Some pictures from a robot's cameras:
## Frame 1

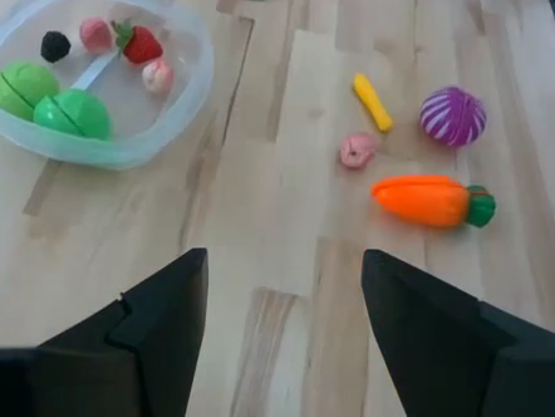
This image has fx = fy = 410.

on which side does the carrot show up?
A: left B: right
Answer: B
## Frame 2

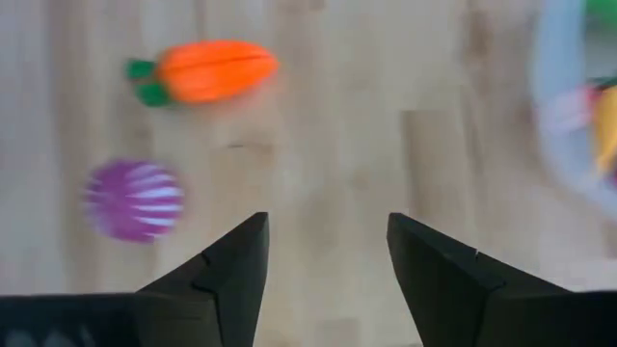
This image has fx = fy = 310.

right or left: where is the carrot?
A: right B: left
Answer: B
